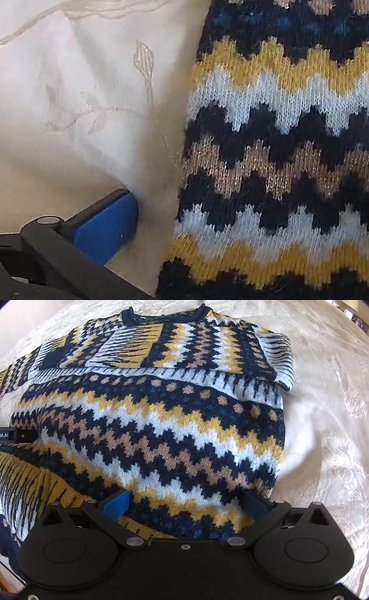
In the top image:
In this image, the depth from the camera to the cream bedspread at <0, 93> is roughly 0.143 m.
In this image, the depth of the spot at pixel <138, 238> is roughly 0.127 m.
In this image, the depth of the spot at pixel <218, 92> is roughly 0.132 m.
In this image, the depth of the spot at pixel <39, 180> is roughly 0.131 m.
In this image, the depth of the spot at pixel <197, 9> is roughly 0.150 m.
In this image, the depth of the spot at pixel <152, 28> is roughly 0.148 m.
